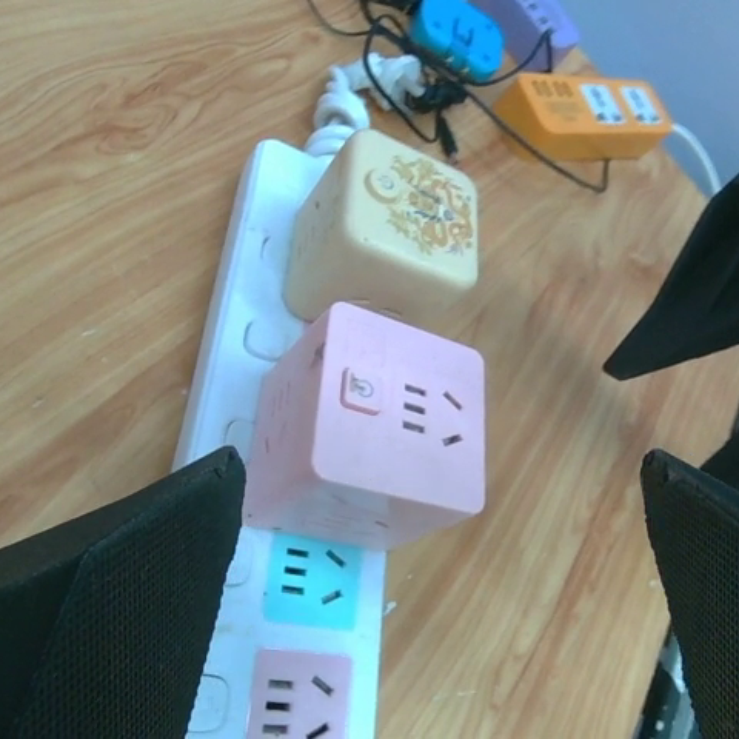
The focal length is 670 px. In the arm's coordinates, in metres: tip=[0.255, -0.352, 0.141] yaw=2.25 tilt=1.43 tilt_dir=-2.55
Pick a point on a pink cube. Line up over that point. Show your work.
Pink cube: at (365, 468)
Where the gripper would land: (285, 559)
Offset right in the image ≈ 0.001 m
Offset up in the image ≈ 0.013 m
Image right, in the arm's axes = (cos(yaw), sin(yaw)) = (cos(2.25), sin(2.25)) = (-0.628, 0.778)
Image up, in the arm's axes = (-sin(yaw), cos(yaw)) = (-0.778, -0.628)
Move = offset right × image right + offset up × image up = 0.001 × (-0.628, 0.778) + 0.013 × (-0.778, -0.628) = (-0.011, -0.007) m
Target = tip + move = (0.255, -0.352) + (-0.011, -0.007) = (0.244, -0.359) m
Length of the move = √((-0.011)² + (-0.007)²) = 0.013 m
Lined up before the move (within 0.02 m)? 0.013 < 0.02, so yes
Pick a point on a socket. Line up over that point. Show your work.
Socket: at (302, 678)
Where the gripper would land: (285, 559)
Offset right in the image ≈ 0.011 m
Offset up in the image ≈ -0.036 m
Image right, in the arm's axes = (cos(yaw), sin(yaw)) = (cos(2.25), sin(2.25)) = (-0.628, 0.778)
Image up, in the arm's axes = (-sin(yaw), cos(yaw)) = (-0.778, -0.628)
Move = offset right × image right + offset up × image up = 0.011 × (-0.628, 0.778) + (-0.036) × (-0.778, -0.628) = (0.021, 0.031) m
Target = tip + move = (0.255, -0.352) + (0.021, 0.031) = (0.276, -0.321) m
Length of the move = √(0.021² + 0.031²) = 0.037 m
Lined up before the move (within 0.02 m)? 0.037 ≥ 0.02, so no
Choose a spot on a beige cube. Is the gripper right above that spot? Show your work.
Beige cube: at (384, 242)
Where the gripper would land: (285, 559)
Offset right in the image ≈ 0.000 m
Offset up in the image ≈ 0.095 m
Image right, in the arm's axes = (cos(yaw), sin(yaw)) = (cos(2.25), sin(2.25)) = (-0.628, 0.778)
Image up, in the arm's axes = (-sin(yaw), cos(yaw)) = (-0.778, -0.628)
Move = offset right × image right + offset up × image up = 0.000 × (-0.628, 0.778) + 0.095 × (-0.778, -0.628) = (-0.074, -0.060) m
Target = tip + move = (0.255, -0.352) + (-0.074, -0.060) = (0.181, -0.412) m
Length of the move = √((-0.074)² + (-0.060)²) = 0.095 m
Lined up (within 0.02 m)? 0.095 ≥ 0.02, so no
